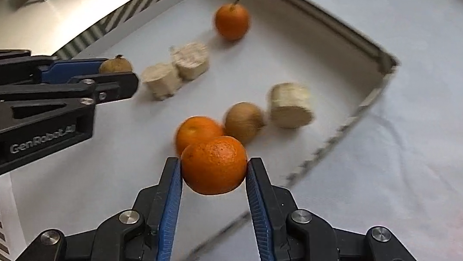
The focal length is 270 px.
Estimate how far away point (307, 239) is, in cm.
6.7
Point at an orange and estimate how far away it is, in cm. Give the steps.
Position in the image: (232, 18)
Edge pixels: (224, 4), (241, 38)
Size in the image = √((241 - 224)² + (38 - 4)²) = 38 px
True size ≈ 3.3 cm
Distance = focal length · true size / size in the image = 270 · 3.3 / 38 = 23.4 cm
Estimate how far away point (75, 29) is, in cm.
171.0
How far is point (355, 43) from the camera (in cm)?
17.8
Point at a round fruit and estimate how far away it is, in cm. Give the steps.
Position in the image: (212, 167)
Edge pixels: (207, 141), (222, 193)
Size in the image = √((222 - 207)² + (193 - 141)²) = 54 px
True size ≈ 2.4 cm
Distance = focal length · true size / size in the image = 270 · 2.4 / 54 = 12.0 cm
